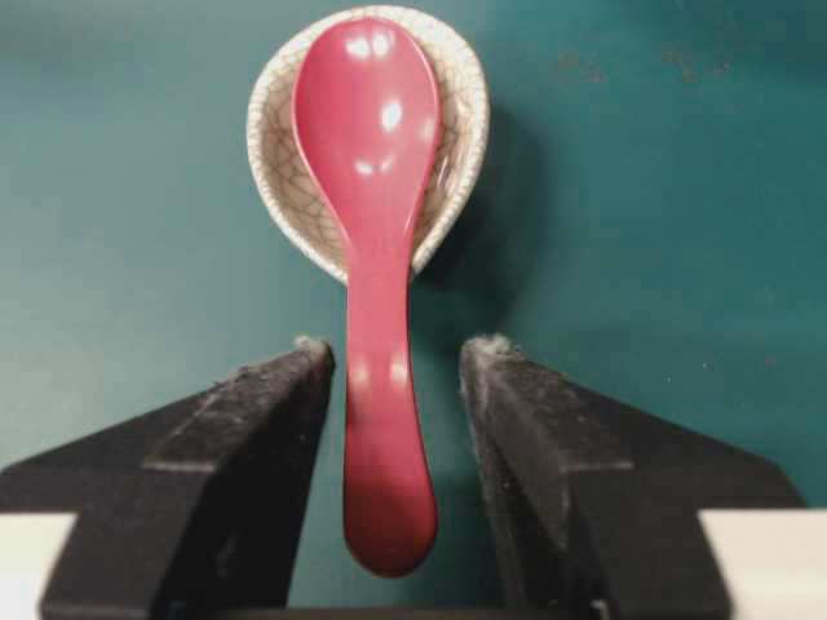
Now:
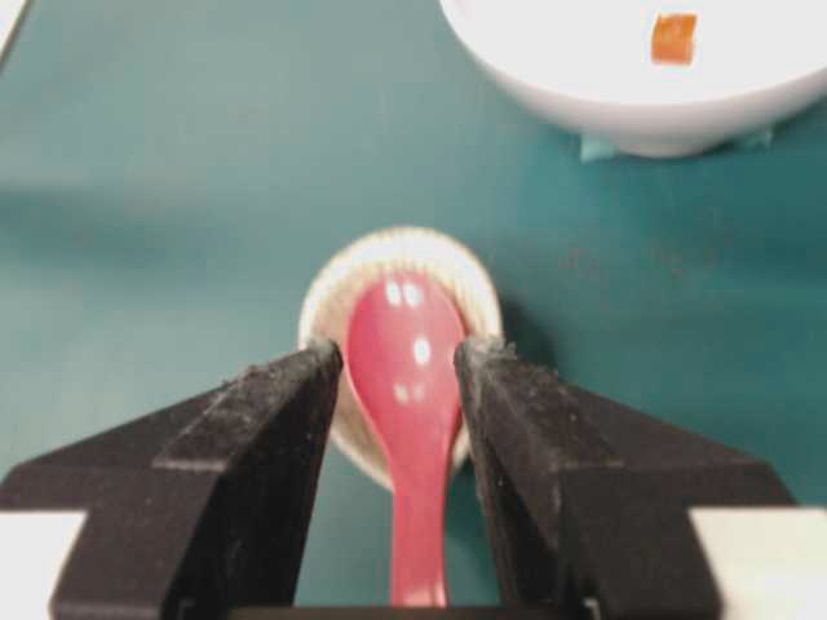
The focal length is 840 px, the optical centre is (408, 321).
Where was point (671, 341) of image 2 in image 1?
[679, 145]
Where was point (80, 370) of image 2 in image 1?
out of view
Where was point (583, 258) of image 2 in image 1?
[582, 60]
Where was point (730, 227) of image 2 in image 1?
[751, 32]
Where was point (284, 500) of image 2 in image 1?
on the gripper
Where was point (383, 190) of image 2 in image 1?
out of view
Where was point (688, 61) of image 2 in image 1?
out of view
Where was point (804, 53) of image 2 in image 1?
out of view
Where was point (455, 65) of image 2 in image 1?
out of view
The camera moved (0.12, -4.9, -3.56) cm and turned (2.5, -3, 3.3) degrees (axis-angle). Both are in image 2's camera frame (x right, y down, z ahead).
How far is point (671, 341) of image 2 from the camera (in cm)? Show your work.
Same point in image 1: (679, 145)
Lens distortion: small
Without the rotation = (679, 145) rotated by (-2.5, 3, -3.3) degrees = (716, 163)
Shift in y = 163 - 341 = -178 px
Pixels from centre = 163 - 321 = -158 px
Depth = (focal length · move down - pixels from centre · move ahead) / shift = (840 · (-4.9) - (-158) · (-3.56)) / (-178) = (-4116 - 562.48) / (-178) = -4678.48 / (-178) = 26.3 cm
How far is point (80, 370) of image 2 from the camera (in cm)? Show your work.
Same point in image 1: out of view, so can't triangulate
Estimated depth ≈ 31.3 cm
